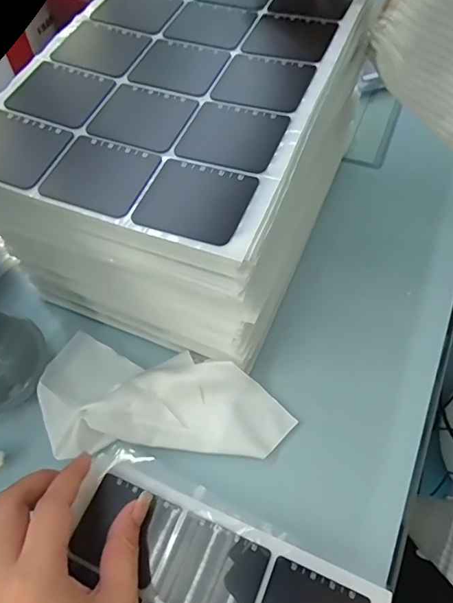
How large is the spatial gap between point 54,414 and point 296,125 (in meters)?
0.252

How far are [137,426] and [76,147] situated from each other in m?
0.184

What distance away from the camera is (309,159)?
45.8 centimetres

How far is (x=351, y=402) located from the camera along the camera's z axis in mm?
371

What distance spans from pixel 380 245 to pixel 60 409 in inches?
13.95

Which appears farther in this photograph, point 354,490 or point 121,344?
point 121,344

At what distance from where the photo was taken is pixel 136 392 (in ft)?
1.063

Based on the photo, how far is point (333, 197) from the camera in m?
0.495

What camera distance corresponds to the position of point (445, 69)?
1.054 ft

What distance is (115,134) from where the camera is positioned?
0.920 feet

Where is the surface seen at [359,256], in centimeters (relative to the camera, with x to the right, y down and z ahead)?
(14.2, -4.8, 50.3)

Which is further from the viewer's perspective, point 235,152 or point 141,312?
point 141,312

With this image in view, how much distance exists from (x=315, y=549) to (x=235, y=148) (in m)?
0.241

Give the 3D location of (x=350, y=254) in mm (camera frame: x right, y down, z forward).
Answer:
(133, -51, 506)

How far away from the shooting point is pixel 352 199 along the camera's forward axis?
494 mm

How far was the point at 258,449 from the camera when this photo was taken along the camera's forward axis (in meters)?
0.316

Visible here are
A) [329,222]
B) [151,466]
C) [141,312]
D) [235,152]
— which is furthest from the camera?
[329,222]

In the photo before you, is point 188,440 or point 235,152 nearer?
point 235,152

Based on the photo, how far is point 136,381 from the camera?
1.079 ft

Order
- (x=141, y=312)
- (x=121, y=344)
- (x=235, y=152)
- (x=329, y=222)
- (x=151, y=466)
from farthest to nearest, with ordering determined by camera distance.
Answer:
(x=329, y=222) > (x=121, y=344) > (x=141, y=312) > (x=151, y=466) > (x=235, y=152)

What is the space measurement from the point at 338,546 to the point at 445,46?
1.069 feet

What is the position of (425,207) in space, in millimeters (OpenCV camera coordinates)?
(195, -92, 467)
